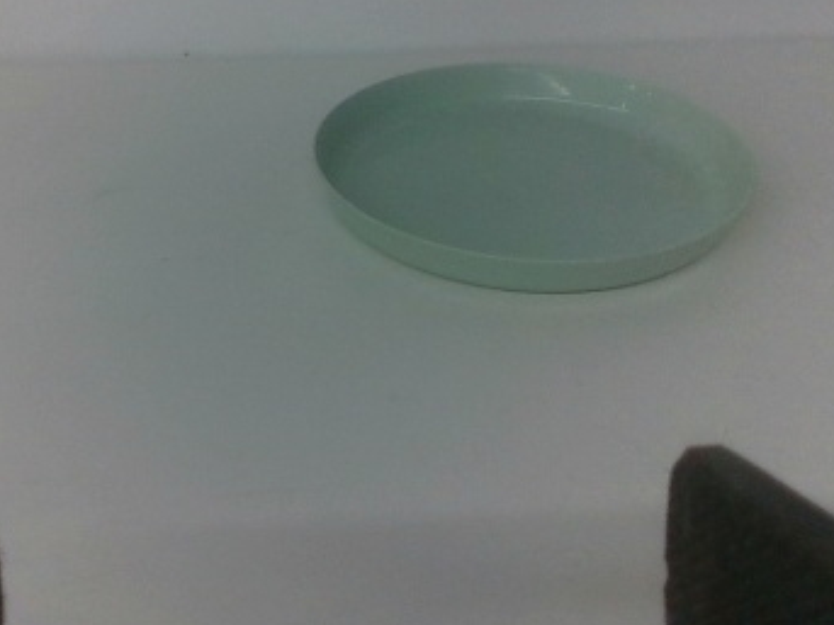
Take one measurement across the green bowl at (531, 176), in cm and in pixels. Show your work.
Physical span ≈ 18.5 cm
Edges: (324, 177), (754, 177)
Span in pixels = 754 − 324 = 430 px
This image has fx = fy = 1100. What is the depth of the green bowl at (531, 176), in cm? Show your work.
Depth = focal length × physical span / span in pixels = 1100 × 18.5 / 430 = 47.3 cm
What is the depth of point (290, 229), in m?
0.469
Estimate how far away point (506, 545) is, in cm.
31.5
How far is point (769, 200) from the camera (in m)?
0.486
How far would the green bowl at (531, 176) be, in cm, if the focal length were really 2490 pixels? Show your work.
Depth = focal length × physical span / span in pixels = 2490 × 18.5 / 430 = 107.1 cm
